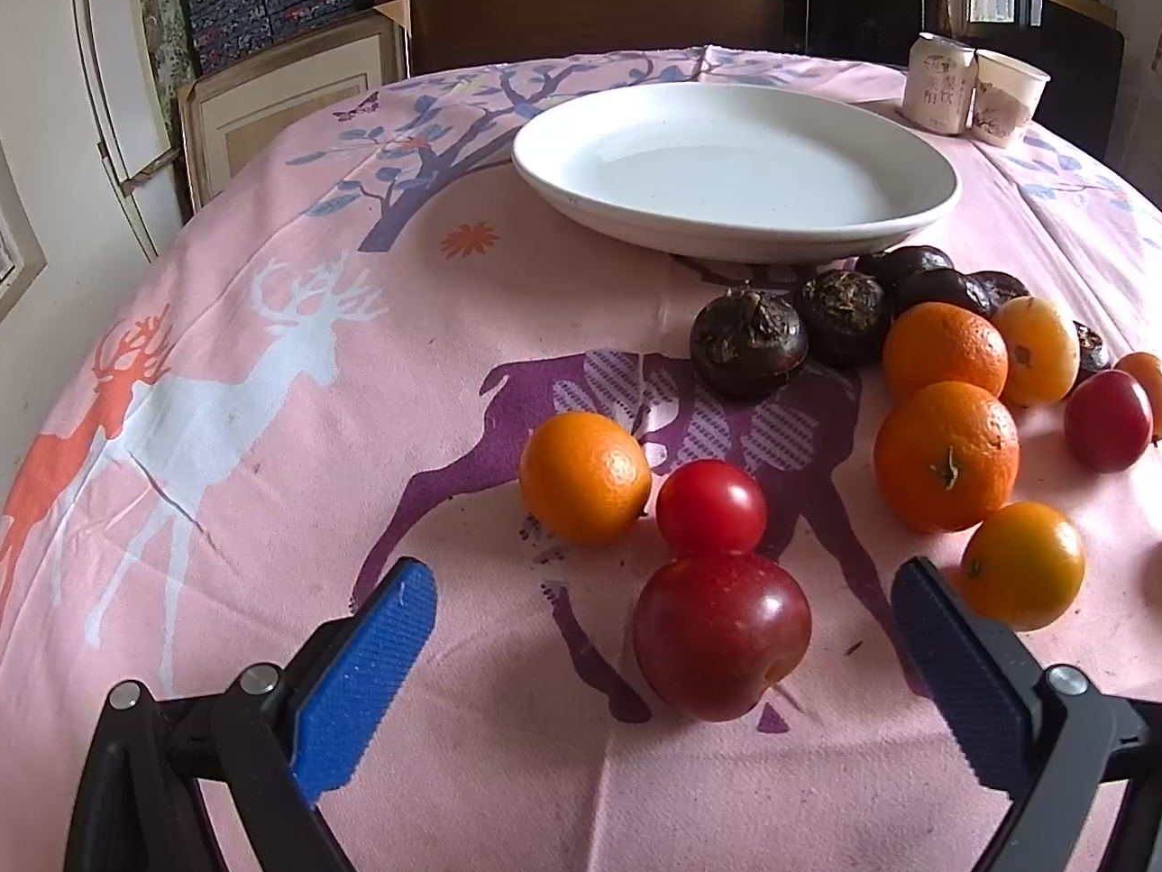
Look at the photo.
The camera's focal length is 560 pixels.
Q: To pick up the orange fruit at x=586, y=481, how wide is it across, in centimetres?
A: 3.5 cm.
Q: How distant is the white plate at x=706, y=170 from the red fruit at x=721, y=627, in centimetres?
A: 27.8 cm.
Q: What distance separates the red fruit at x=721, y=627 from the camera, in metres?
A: 0.106 m.
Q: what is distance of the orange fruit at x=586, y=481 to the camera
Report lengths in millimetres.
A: 138 mm.
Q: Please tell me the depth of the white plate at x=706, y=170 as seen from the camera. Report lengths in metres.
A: 0.311 m.
